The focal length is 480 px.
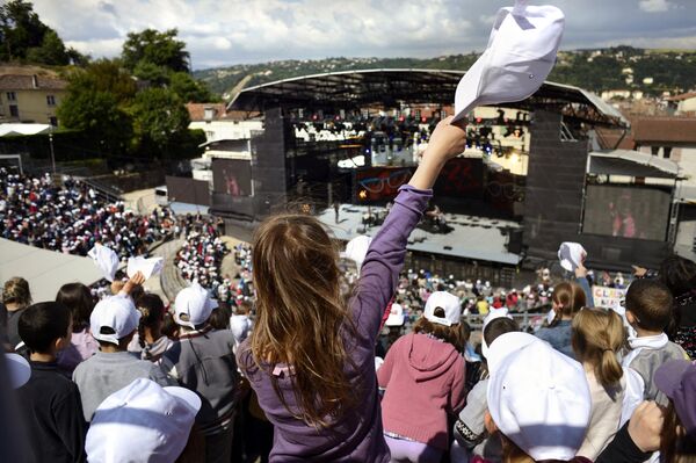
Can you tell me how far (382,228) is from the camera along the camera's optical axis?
50.1 inches

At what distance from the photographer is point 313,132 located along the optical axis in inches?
856

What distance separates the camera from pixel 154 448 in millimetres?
1420

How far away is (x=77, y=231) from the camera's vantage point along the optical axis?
52.5 feet

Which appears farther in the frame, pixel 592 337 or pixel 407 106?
pixel 407 106

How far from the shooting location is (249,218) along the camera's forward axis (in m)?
20.0

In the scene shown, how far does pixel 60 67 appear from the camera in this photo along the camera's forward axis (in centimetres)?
3919

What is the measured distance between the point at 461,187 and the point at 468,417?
2502 centimetres

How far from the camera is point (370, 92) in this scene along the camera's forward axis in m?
19.4

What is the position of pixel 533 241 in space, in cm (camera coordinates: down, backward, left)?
(33, -1538, -589)

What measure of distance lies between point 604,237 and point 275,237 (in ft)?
50.9

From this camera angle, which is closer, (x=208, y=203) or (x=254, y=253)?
(x=254, y=253)

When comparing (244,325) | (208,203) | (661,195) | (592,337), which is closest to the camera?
(592,337)

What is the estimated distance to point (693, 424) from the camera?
1.21m

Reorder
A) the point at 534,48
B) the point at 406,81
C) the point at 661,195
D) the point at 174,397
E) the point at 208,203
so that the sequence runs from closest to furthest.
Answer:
the point at 534,48 < the point at 174,397 < the point at 661,195 < the point at 406,81 < the point at 208,203

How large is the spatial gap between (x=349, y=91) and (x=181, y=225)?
362 inches

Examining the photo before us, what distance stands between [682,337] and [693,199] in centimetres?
1673

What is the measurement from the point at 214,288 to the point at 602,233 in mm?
11525

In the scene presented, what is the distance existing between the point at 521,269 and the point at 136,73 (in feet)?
141

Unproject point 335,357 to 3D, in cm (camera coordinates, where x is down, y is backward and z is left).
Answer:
(31, -117, 3)

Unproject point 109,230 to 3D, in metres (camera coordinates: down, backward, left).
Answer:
(-0.04, -17.23, 8.50)

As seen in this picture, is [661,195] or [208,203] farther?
[208,203]

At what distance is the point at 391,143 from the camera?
2066 centimetres
